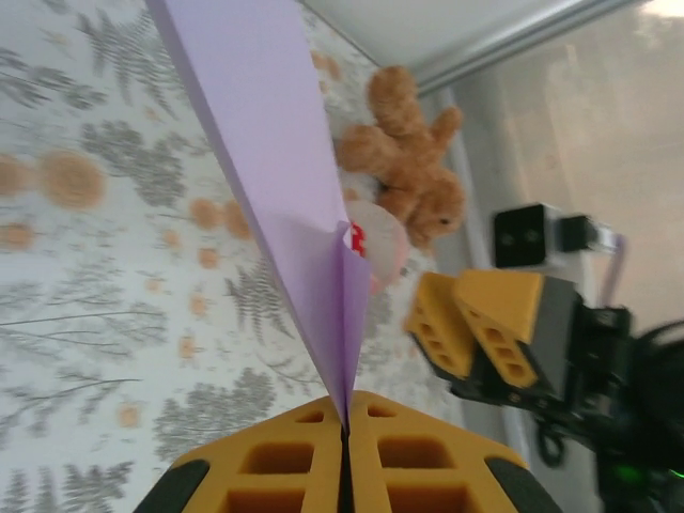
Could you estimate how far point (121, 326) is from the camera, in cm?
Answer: Around 28.9 cm.
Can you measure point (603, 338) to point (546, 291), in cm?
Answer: Around 5.3 cm.
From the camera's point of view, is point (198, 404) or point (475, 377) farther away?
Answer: Point (198, 404).
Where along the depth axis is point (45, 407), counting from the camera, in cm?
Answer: Around 24.3 cm.
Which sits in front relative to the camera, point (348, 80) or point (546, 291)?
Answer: Point (546, 291).
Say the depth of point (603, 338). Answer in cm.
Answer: Around 21.9 cm.
